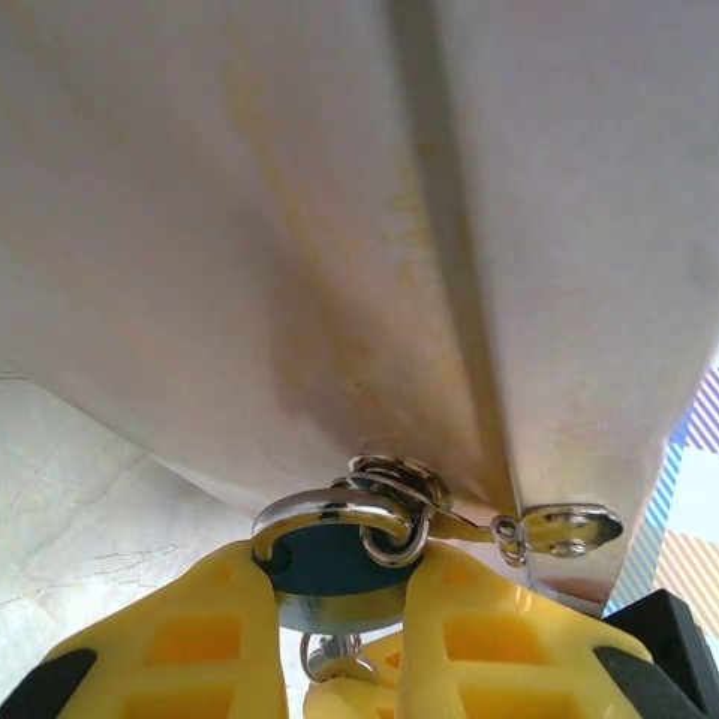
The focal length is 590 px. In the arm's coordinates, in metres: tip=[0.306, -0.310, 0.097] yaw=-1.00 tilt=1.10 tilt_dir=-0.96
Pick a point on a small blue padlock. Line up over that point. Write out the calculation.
Small blue padlock: pixel (334, 562)
Going straight down, the gripper lands at: (23, 463)
Offset right in the picture ≈ -0.006 m, ignoring height (the point only appears right of the landing spot because of the viewpoint)
Offset up in the picture ≈ 0.010 m, ignoring height (the point only appears below the landing spot because of the viewpoint)
Picture right, in the arm's axes = (cos(yaw), sin(yaw)) = (cos(-1.00), sin(-1.00)) = (0.540, -0.841)
Picture up, in the arm's axes = (-sin(yaw), cos(yaw)) = (0.841, 0.540)
Move = offset right × picture right + offset up × picture up = -0.006 × (0.540, -0.841) + 0.010 × (0.841, 0.540) = (0.005, 0.010) m
Goal = tip + move = (0.306, -0.310) + (0.005, 0.010) = (0.311, -0.300) m
Distance to move = √(0.005² + 0.010²) = 0.011 m
Lined up already (within 0.02 m)? 0.011 < 0.02, so yes
